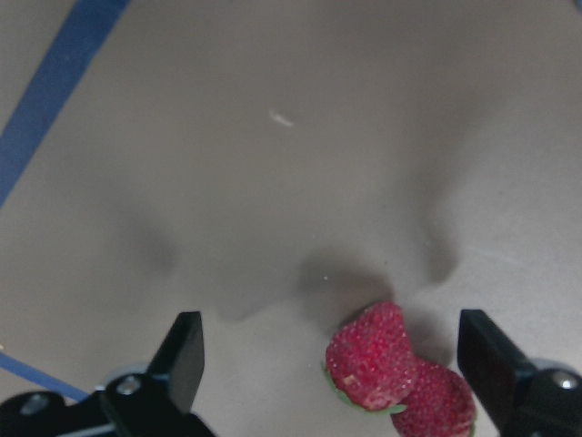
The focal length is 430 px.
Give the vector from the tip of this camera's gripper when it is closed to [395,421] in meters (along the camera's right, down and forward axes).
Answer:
(0.025, 0.039, 0.001)

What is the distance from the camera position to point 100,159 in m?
0.125

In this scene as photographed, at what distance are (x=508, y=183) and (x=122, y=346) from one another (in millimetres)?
155

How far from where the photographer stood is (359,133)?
117mm

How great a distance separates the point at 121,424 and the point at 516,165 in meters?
0.118

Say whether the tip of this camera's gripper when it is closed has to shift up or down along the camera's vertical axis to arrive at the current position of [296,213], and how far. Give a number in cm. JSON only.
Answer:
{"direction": "up", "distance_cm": 4.0}

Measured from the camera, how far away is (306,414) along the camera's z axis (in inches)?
7.60

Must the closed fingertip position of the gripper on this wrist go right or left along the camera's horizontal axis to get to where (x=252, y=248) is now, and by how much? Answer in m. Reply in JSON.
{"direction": "left", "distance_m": 0.027}

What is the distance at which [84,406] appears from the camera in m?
0.099

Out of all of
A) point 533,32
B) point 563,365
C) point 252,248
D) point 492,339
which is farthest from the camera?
point 563,365

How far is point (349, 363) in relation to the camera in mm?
139

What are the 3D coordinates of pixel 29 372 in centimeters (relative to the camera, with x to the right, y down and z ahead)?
(-11.8, 6.8, 18.6)

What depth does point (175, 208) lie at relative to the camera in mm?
133

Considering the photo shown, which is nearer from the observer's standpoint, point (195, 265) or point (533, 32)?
point (533, 32)

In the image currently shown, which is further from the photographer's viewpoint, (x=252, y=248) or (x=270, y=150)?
(x=252, y=248)

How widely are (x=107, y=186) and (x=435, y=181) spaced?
0.098 meters

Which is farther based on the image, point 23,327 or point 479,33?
point 23,327

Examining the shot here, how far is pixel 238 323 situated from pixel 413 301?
65 mm

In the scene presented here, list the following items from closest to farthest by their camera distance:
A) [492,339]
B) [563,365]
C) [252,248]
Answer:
[492,339] → [252,248] → [563,365]

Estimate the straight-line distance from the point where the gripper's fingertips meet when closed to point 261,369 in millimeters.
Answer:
40

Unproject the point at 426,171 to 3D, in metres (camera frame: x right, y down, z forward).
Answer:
(0.037, -0.013, 0.122)

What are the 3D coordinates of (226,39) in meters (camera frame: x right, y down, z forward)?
(-0.018, -0.044, 0.105)

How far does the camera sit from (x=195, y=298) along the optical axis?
0.155 metres

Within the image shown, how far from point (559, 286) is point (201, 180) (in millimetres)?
124

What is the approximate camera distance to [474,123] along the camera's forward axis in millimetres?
114

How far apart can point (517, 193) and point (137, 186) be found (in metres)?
0.114

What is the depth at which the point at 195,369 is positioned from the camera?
0.442ft
